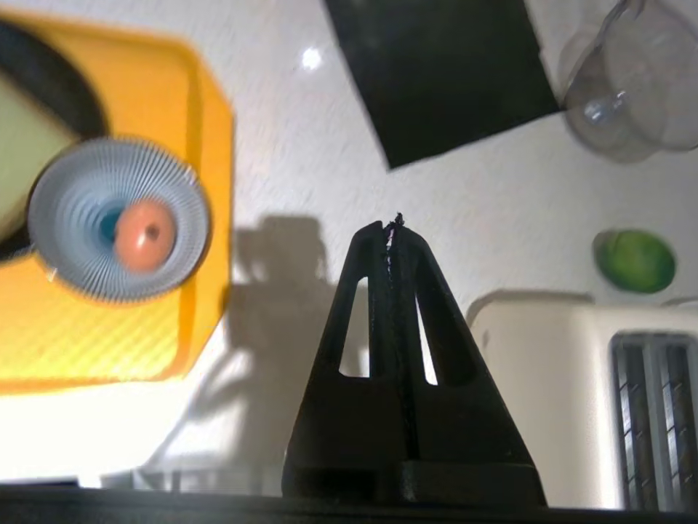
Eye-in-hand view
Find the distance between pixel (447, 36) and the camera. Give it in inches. approximately 19.8 in
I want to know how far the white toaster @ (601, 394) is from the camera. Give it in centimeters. approximately 31.7 cm
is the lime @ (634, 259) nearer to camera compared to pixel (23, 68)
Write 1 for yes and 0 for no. 0
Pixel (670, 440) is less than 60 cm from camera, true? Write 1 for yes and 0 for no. 1
